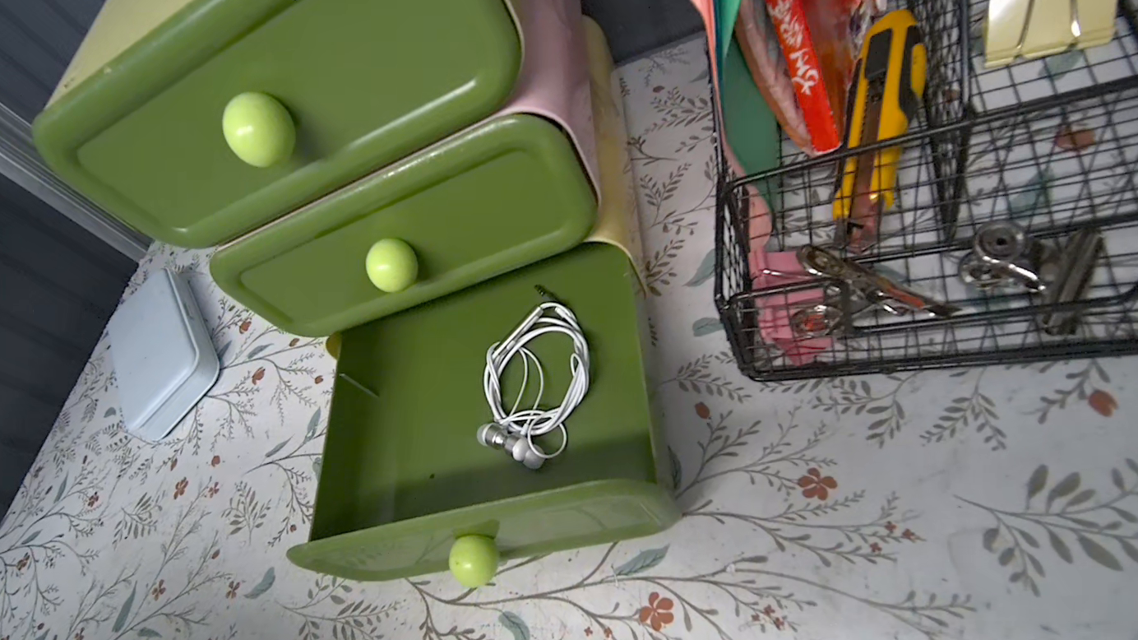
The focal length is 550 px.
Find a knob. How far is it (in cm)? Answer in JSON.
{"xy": [261, 131], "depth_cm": 19.7}
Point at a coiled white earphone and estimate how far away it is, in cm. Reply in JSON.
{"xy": [518, 426], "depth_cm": 32.0}
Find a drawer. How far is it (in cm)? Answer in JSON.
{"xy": [359, 18], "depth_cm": 17.7}
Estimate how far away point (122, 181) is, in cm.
22.9
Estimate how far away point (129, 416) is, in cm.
49.6
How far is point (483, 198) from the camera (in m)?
0.24
